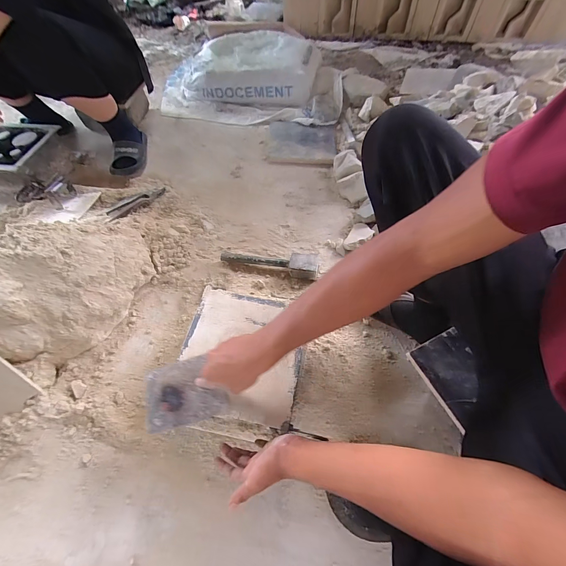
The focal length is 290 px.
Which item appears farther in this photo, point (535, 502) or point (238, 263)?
point (238, 263)

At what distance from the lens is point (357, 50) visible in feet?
4.939

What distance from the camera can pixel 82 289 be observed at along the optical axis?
61.0 centimetres

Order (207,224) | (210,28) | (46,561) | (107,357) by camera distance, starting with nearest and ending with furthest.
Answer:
1. (46,561)
2. (107,357)
3. (207,224)
4. (210,28)

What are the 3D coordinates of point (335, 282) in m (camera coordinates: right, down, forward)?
(0.061, 0.000, 0.337)

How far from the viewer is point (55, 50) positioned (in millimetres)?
697

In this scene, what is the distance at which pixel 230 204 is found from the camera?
90.8cm

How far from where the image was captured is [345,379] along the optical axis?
2.063 ft

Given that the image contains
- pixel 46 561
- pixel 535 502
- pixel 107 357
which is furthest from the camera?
pixel 107 357

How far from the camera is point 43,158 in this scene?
2.939 feet

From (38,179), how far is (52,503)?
86.1 centimetres

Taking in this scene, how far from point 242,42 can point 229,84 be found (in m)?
0.253

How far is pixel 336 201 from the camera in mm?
928

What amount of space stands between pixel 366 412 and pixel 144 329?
54.8cm

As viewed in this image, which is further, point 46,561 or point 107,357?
point 107,357

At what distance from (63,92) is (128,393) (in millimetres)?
857

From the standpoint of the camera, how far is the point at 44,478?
21.47 inches

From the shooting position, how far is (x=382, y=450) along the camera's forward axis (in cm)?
34.3

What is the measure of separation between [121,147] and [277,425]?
0.982 m

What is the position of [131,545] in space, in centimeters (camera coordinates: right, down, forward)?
(-26.1, 45.0, 49.3)

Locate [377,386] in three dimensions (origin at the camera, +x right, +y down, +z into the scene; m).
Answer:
(0.205, 0.224, 0.622)

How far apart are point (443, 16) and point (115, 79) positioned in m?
1.666

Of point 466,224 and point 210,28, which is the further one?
point 210,28
